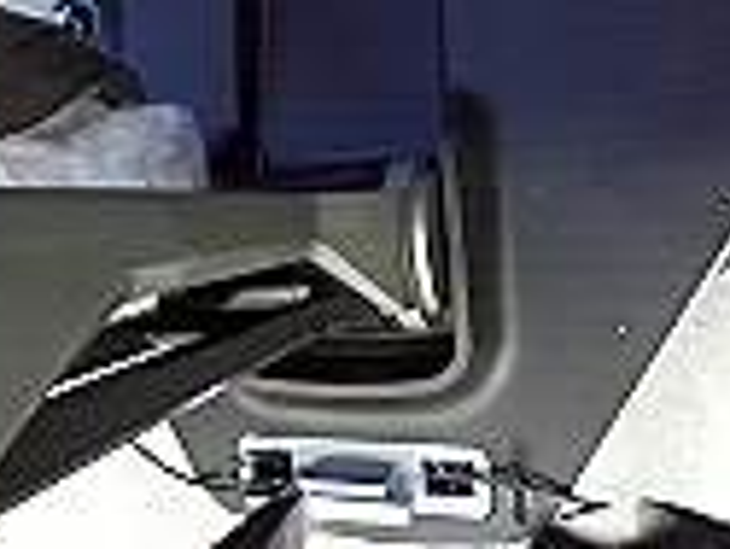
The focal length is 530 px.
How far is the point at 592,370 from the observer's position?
0.37 m

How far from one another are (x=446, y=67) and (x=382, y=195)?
0.458ft

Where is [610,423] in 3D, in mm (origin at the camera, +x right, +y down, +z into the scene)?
(175, 107, 365)

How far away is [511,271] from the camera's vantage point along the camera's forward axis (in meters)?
0.38

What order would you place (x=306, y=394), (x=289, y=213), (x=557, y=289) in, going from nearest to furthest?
(x=289, y=213)
(x=557, y=289)
(x=306, y=394)

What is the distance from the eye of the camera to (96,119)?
31.1cm

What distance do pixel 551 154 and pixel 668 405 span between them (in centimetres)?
43.4

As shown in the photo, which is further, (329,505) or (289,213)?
(329,505)

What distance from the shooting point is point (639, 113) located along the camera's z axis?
346 mm

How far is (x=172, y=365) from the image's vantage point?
0.636 ft

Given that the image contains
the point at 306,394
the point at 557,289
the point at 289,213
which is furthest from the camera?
the point at 306,394

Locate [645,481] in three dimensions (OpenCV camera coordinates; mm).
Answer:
(351, 260, 637)

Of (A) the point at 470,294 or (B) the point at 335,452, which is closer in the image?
(A) the point at 470,294

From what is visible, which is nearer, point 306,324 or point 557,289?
point 306,324

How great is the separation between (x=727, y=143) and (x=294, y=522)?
0.36m

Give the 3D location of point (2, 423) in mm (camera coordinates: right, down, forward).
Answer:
(-80, 33, 123)

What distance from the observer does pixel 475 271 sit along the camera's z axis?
0.38 m

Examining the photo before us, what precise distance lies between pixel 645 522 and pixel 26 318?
13.8 centimetres

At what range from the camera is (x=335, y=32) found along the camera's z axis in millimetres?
456

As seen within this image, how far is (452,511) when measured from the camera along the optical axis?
42.8 centimetres

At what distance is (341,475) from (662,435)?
421mm

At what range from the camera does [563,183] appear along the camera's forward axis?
36.3 cm

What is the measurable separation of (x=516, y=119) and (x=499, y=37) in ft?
0.20
